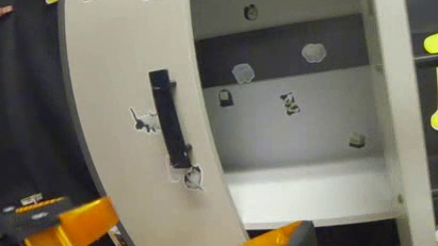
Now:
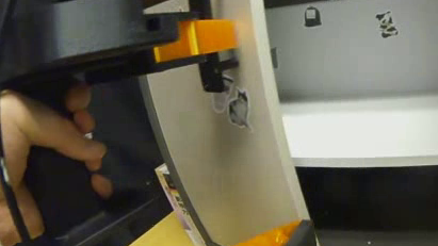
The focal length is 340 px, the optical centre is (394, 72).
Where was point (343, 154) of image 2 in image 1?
[260, 222]
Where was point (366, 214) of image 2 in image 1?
out of view
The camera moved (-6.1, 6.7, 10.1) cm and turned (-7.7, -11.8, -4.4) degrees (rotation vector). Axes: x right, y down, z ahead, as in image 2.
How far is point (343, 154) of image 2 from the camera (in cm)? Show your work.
Match in image 1: (260, 222)
Lens distortion: too large to triangulate
Estimated depth ~ 41.3 cm
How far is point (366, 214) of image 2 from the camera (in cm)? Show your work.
Match in image 1: out of view, so can't triangulate
Estimated depth ~ 57.9 cm
